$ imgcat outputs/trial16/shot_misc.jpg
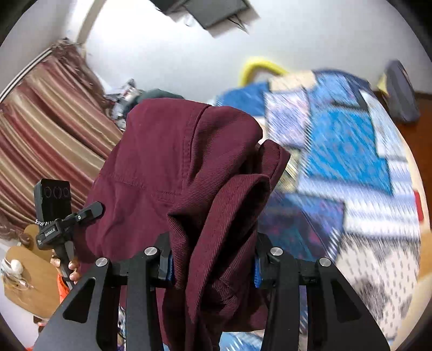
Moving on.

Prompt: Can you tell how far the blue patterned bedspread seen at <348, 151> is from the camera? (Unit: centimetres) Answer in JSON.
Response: {"value_cm": 33.4}

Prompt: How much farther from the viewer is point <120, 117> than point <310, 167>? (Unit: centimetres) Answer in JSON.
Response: {"value_cm": 131.2}

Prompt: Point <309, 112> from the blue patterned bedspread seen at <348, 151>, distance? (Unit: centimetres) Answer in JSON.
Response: {"value_cm": 18.1}

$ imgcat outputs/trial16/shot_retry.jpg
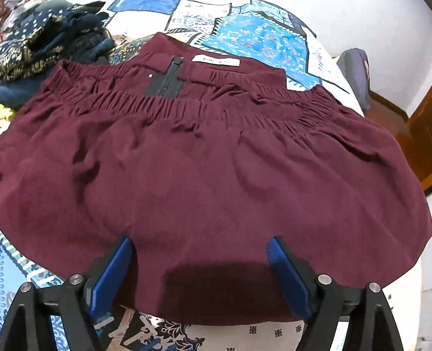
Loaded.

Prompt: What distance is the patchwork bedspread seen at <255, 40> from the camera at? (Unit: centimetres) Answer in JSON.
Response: {"value_cm": 35.2}

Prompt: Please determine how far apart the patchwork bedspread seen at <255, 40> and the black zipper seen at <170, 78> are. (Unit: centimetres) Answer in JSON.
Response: {"value_cm": 29.7}

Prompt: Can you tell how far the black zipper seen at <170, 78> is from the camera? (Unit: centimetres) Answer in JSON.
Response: {"value_cm": 18.1}

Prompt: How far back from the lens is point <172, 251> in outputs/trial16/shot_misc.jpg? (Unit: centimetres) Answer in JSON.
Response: {"value_cm": 7.5}

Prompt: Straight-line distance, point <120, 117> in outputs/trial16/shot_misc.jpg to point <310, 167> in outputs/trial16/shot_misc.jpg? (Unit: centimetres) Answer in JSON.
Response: {"value_cm": 196.7}

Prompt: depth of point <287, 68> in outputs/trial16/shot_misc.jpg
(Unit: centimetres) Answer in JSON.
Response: {"value_cm": 100.1}

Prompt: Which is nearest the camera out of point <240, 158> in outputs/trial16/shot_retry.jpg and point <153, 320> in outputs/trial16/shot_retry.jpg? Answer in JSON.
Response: {"value": "point <153, 320> in outputs/trial16/shot_retry.jpg"}

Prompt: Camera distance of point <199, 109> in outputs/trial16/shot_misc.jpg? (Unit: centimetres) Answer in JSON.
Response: {"value_cm": 12.3}

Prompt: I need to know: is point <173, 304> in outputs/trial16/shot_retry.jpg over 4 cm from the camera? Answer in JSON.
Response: {"value": true}

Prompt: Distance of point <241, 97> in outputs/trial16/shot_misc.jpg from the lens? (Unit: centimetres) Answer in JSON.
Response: {"value_cm": 61.5}

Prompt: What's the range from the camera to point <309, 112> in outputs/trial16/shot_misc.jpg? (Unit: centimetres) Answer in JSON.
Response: {"value_cm": 43.6}

